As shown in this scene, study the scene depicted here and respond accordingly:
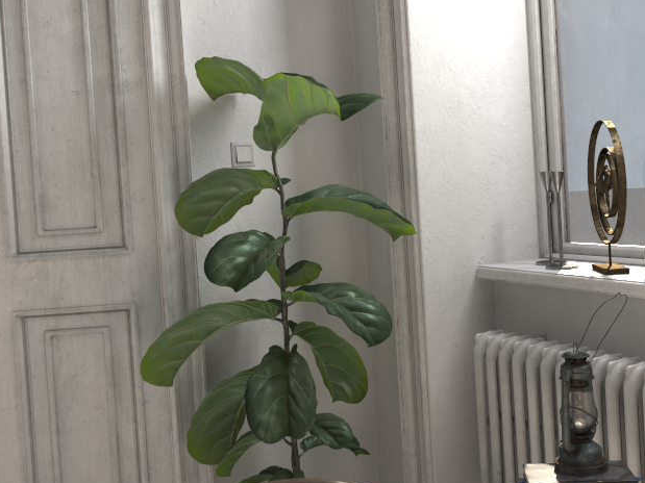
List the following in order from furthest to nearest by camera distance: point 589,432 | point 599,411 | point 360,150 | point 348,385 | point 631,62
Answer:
point 360,150, point 348,385, point 631,62, point 599,411, point 589,432

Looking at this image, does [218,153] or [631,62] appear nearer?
[631,62]

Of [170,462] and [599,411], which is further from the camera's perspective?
[170,462]

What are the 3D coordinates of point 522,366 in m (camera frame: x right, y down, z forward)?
(0.57, 0.36, 2.62)

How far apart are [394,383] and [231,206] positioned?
809mm

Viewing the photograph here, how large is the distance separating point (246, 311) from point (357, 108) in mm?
709

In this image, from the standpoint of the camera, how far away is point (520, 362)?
262 centimetres

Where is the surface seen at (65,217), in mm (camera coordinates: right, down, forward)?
(-797, -77, 2893)

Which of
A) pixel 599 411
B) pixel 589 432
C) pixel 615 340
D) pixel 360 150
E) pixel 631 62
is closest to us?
pixel 589 432

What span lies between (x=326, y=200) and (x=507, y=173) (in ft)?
2.31

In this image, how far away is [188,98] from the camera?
2848 millimetres

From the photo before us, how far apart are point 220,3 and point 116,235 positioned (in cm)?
81

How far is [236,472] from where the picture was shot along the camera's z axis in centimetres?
302

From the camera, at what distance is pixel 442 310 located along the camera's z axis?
2.90 metres

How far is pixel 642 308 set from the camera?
241 cm

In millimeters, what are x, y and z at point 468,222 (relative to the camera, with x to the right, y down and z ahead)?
(466, -62, 2936)

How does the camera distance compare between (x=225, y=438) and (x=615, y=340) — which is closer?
(x=615, y=340)

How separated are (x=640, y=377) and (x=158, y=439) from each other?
1.49 metres

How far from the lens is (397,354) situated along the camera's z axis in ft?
9.73

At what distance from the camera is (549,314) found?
2753 millimetres

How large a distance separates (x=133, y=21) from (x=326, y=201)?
2.77 ft

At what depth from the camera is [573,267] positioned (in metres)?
2.69

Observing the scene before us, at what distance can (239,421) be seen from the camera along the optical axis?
297cm
